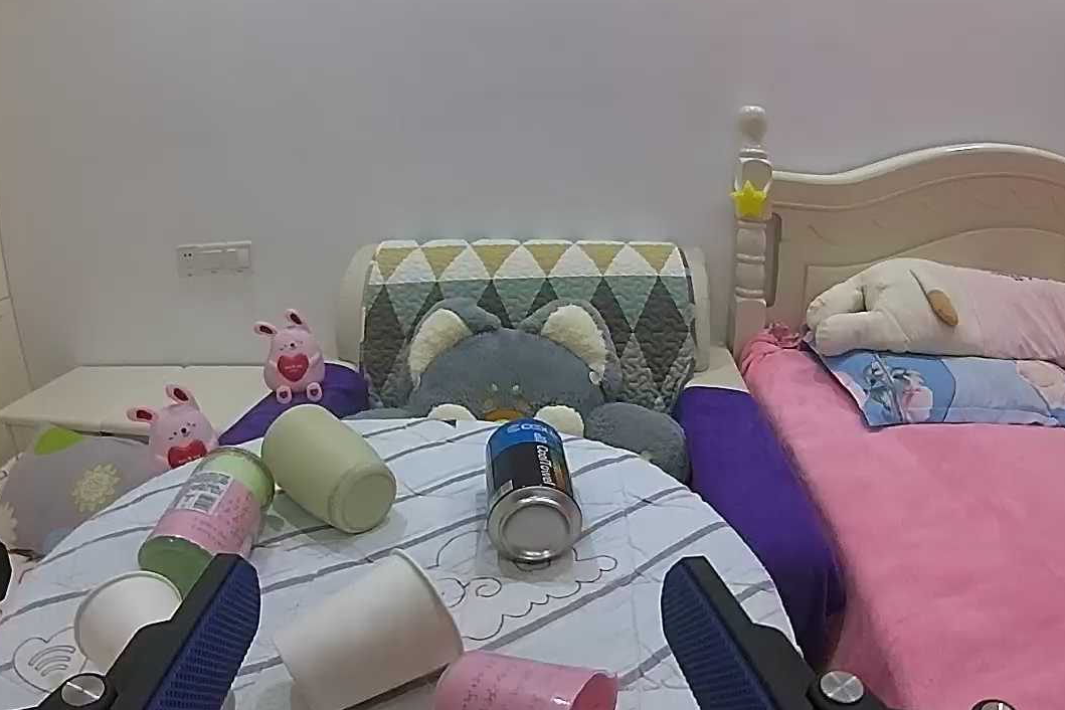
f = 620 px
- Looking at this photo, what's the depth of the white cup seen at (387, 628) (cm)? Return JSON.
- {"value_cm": 29.9}
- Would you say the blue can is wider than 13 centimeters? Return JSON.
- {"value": false}
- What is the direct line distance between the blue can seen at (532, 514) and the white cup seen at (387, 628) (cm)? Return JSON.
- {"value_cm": 14.4}
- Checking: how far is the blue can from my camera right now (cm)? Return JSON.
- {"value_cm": 40.8}
